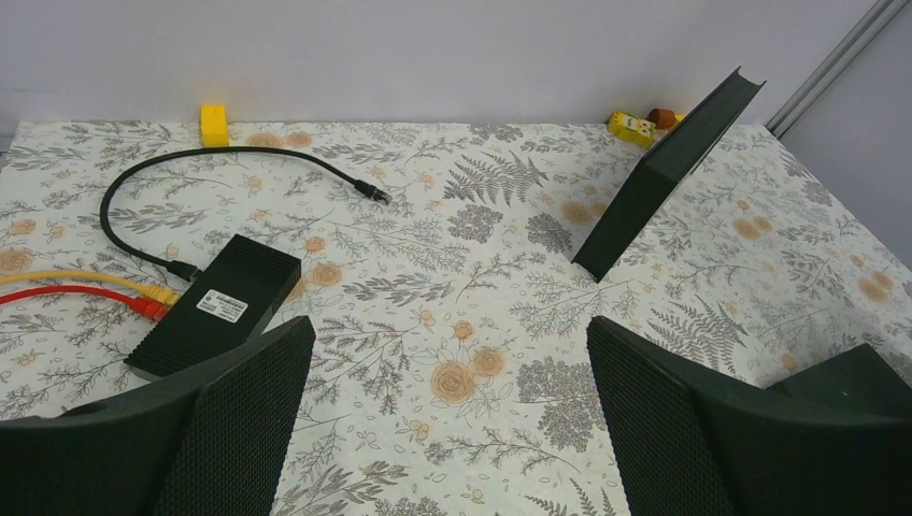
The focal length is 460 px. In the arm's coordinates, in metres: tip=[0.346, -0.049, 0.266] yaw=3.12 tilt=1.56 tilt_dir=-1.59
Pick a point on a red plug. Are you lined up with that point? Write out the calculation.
Red plug: pixel (150, 309)
Going straight down, the gripper lands at: (383, 501)
Gap right in the picture ≈ -0.206 m
Gap up in the picture ≈ 0.127 m
Picture right, in the arm's axes = (cos(yaw), sin(yaw)) = (cos(3.12), sin(3.12)) = (-1.000, 0.022)
Picture up, in the arm's axes = (-sin(yaw), cos(yaw)) = (-0.022, -1.000)
Move = gap right × picture right + gap up × picture up = -0.206 × (-1.000, 0.022) + 0.127 × (-0.022, -1.000) = (0.203, -0.132) m
New position = tip + move = (0.346, -0.049) + (0.203, -0.132) = (0.549, -0.181) m
Distance to move = √(0.203² + (-0.132)²) = 0.242 m
Lined up (within 0.02 m)? 0.242 ≥ 0.02, so no
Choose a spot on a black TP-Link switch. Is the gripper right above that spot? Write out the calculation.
Black TP-Link switch: pixel (223, 312)
Going straight down, the gripper lands at: (383, 501)
Gap right in the picture ≈ -0.147 m
Gap up in the picture ≈ 0.127 m
Picture right, in the arm's axes = (cos(yaw), sin(yaw)) = (cos(3.12), sin(3.12)) = (-1.000, 0.022)
Picture up, in the arm's axes = (-sin(yaw), cos(yaw)) = (-0.022, -1.000)
Move = gap right × picture right + gap up × picture up = -0.147 × (-1.000, 0.022) + 0.127 × (-0.022, -1.000) = (0.144, -0.130) m
New position = tip + move = (0.346, -0.049) + (0.144, -0.130) = (0.490, -0.179) m
Distance to move = √(0.144² + (-0.130)²) = 0.194 m
Lined up (within 0.02 m)? 0.194 ≥ 0.02, so no
